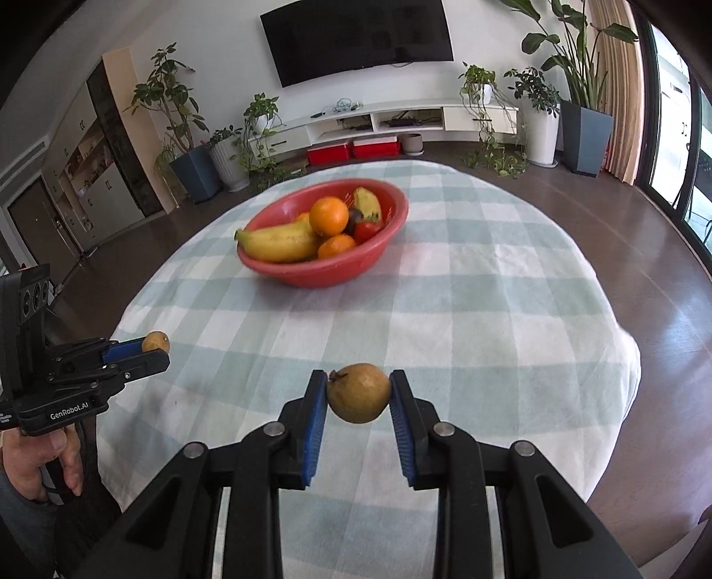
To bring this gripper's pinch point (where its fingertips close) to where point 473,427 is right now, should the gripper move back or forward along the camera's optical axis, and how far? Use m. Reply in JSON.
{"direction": "forward", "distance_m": 0.034}

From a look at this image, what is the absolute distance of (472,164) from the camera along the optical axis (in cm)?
151.6

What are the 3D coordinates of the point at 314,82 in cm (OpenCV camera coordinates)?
(-33.8, -180.8, 159.2)

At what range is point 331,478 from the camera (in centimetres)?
16.0

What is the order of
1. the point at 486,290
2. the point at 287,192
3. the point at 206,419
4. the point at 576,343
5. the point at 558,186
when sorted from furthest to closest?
the point at 558,186, the point at 287,192, the point at 486,290, the point at 206,419, the point at 576,343

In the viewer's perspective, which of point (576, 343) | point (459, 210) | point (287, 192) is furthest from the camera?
point (287, 192)

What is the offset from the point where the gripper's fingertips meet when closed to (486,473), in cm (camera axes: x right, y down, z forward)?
(3.6, 1.0, -6.8)

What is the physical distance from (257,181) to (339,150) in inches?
29.55

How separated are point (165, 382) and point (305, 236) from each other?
0.731ft

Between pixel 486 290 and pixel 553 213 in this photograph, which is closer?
pixel 486 290

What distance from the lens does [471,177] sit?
1.358 ft

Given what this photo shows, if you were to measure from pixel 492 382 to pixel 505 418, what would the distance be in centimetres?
3.1

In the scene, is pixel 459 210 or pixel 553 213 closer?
pixel 459 210

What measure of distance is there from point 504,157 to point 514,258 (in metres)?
1.688

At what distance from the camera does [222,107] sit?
172.2cm

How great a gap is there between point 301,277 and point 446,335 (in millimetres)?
140

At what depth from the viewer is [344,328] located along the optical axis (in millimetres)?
245

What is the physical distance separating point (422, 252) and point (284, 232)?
15.0cm

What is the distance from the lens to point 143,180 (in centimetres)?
214.6

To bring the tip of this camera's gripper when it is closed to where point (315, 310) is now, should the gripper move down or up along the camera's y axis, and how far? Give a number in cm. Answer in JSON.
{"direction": "up", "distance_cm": 3.6}

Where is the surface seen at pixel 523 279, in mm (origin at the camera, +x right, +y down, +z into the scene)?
(169, -30, 238)

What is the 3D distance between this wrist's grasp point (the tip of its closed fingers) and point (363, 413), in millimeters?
27

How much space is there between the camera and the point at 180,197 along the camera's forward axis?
2.453 meters

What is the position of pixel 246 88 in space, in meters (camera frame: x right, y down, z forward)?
(-0.941, -1.876, 1.608)

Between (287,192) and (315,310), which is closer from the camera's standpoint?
(315,310)

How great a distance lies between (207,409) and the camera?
212 millimetres

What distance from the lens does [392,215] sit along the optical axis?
0.292 metres
